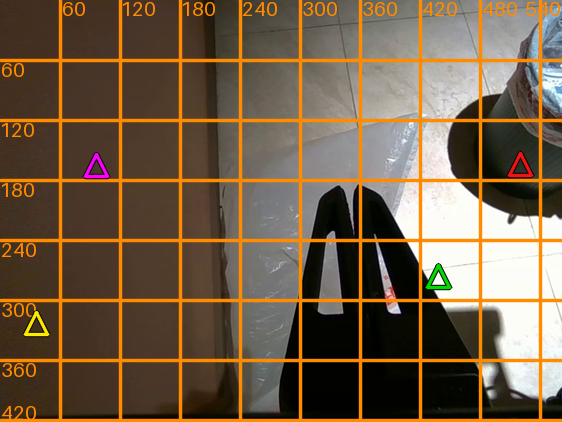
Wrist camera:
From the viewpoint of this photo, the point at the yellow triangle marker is 218 millimetres away.
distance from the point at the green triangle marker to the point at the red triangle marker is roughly 245 millimetres
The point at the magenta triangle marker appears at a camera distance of 304 millimetres.
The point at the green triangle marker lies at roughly 695 millimetres from the camera.
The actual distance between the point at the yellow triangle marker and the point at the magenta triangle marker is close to 129 millimetres.
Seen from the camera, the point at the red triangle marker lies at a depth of 623 millimetres.
